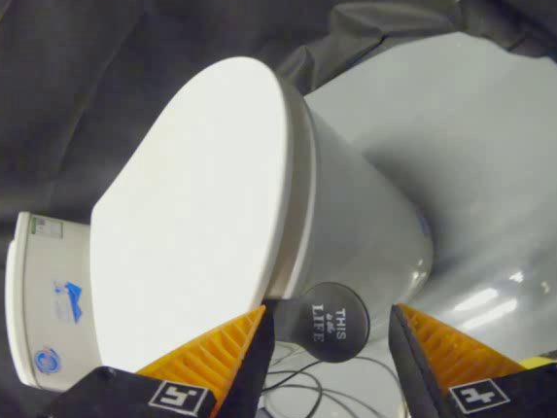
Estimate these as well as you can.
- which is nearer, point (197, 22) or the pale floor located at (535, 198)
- The pale floor located at (535, 198).
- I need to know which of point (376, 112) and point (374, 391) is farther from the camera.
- Point (376, 112).
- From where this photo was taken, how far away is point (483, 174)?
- 0.465 metres.
